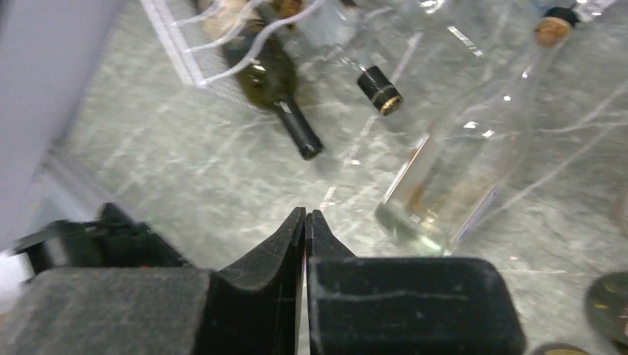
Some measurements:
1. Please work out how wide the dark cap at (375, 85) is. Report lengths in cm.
about 2.7 cm
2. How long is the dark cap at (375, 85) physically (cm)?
about 5.3 cm
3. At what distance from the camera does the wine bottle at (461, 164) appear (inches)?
about 14.2 in
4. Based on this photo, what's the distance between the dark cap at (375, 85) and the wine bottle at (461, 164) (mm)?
about 132 mm
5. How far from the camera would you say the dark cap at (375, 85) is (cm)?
about 33.8 cm
